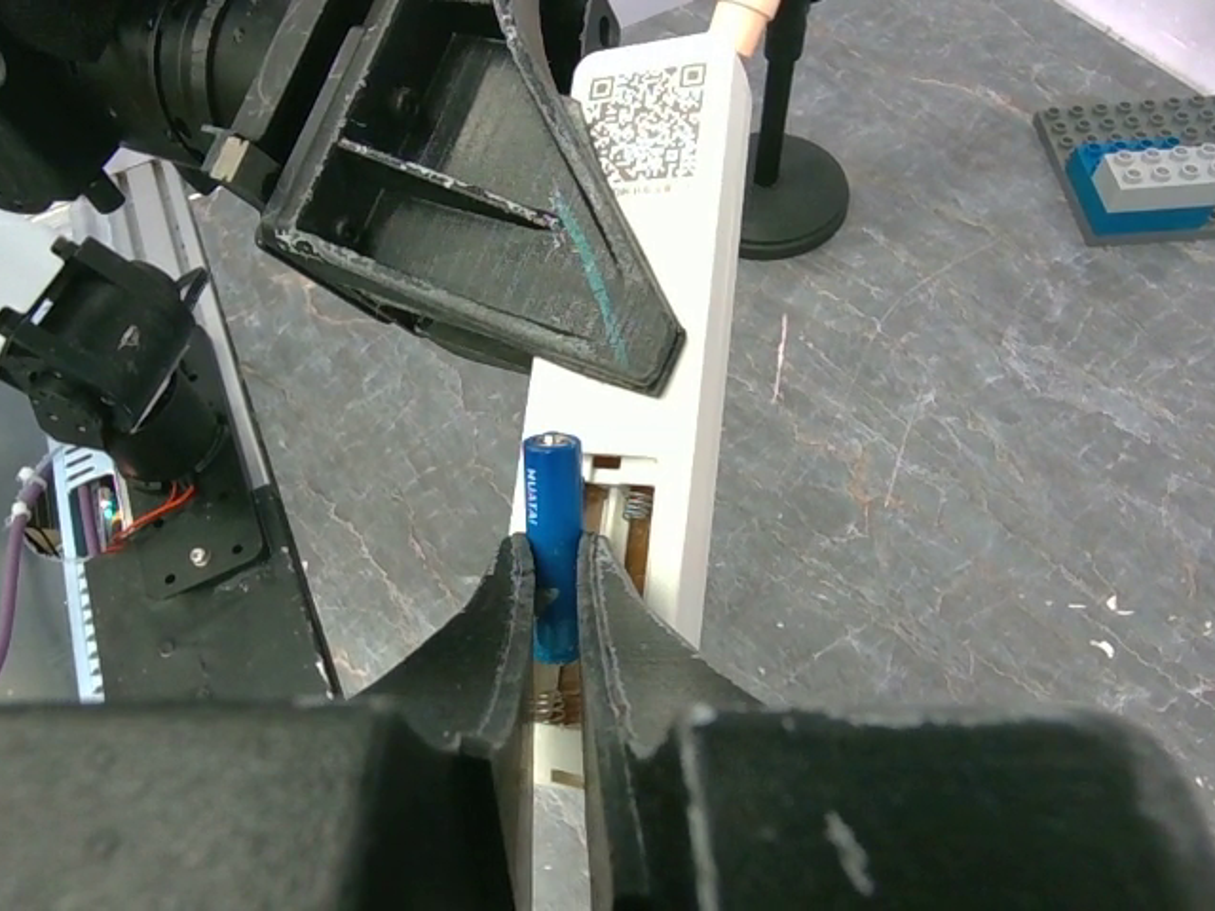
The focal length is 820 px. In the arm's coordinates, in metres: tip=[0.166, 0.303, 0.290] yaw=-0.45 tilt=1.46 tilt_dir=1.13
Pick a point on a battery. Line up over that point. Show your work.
Battery: at (551, 450)
Where the gripper would land: (559, 552)
Error right in the image: about 0.000 m
Error up in the image: about 0.009 m
Image right, in the arm's axes = (cos(yaw), sin(yaw)) = (cos(-0.45), sin(-0.45)) = (0.900, -0.435)
Image up, in the arm's axes = (-sin(yaw), cos(yaw)) = (0.435, 0.900)
Move = error right * image right + error up * image up = 0.000 * (0.900, -0.435) + 0.009 * (0.435, 0.900) = (0.004, 0.008) m
New position = tip + move = (0.166, 0.303) + (0.004, 0.008) = (0.170, 0.311) m
Distance to move = sqrt(0.004^2 + 0.008^2) = 0.009 m
Lined up to begin with (within 0.02 m)? 0.009 < 0.02, so yes
